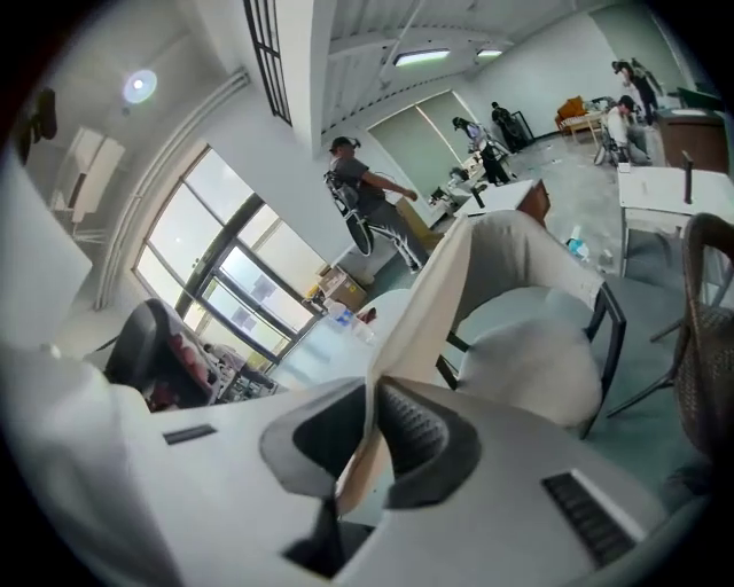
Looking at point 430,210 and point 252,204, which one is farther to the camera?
point 430,210

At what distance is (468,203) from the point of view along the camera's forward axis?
1.38m

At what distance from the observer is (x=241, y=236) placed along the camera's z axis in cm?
276.8

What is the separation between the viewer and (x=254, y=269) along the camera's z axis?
2984 mm

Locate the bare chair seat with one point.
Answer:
(539,361)

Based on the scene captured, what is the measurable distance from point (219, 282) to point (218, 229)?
1035mm

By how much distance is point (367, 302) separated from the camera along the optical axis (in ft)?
8.60

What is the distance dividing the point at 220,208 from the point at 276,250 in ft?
4.73

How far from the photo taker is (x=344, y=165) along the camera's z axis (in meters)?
1.30

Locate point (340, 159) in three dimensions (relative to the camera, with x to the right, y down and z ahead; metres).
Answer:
(-0.281, -1.166, 1.312)

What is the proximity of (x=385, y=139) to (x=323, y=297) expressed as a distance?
351.5 cm

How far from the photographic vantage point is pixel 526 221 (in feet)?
1.16

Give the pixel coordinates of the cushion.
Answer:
[430,287]

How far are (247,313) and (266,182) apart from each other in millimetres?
2555

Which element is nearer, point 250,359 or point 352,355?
point 352,355

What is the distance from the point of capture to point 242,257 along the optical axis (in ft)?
9.39

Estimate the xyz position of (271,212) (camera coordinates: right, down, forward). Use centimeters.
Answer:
(-190.0, -147.6, 283.8)

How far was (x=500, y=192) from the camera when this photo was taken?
1.06 metres
